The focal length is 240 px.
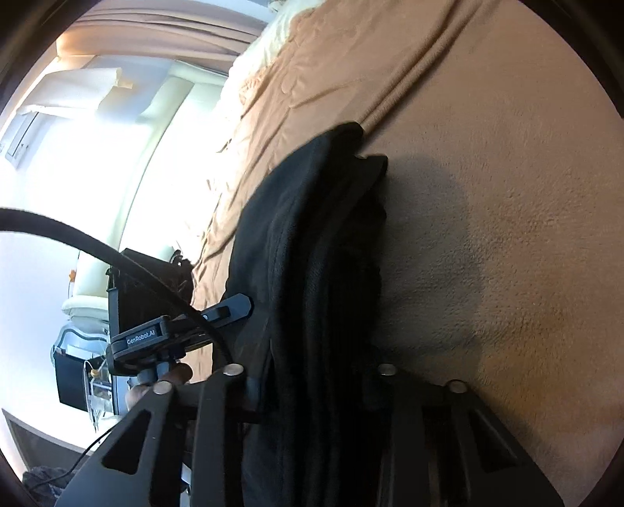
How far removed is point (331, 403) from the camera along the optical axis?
74mm

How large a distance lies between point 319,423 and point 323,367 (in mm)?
21

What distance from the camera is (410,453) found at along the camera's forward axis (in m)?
0.042

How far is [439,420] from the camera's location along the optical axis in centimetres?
5.7

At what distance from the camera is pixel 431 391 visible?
63 millimetres

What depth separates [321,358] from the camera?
0.081 metres

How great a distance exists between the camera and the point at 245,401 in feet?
0.216

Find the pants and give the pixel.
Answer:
(303, 234)

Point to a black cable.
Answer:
(97, 249)

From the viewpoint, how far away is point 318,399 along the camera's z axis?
0.249 ft

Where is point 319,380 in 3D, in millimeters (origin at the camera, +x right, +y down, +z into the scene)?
(4, 39, 78)

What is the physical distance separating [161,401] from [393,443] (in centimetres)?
6.5

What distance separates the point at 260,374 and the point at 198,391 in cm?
2.2

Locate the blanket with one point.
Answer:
[507,195]

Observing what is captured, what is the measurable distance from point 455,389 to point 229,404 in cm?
6.9

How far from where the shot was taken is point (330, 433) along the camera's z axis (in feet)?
0.236

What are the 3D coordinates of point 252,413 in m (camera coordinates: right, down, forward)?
(-0.016, 0.044, 0.063)
